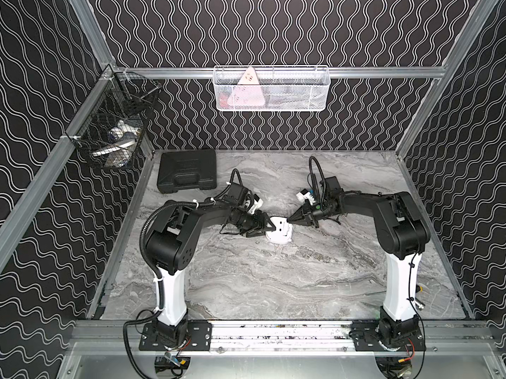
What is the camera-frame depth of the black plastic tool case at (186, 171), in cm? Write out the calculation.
Edges: (157, 172), (216, 170)
Physical size ≈ 23.8 cm
Size in pixels = √((216 − 157)² + (172 − 170)²) = 59 px
Focal length ≈ 260 px
Distance = focal length × physical size / size in pixels = 260 × 23.8 / 59 = 104.9 cm
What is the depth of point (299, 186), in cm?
109.3
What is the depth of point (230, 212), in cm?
75.1
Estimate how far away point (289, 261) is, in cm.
90.3
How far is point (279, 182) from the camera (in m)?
1.121
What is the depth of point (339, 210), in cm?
80.2
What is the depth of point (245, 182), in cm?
113.5
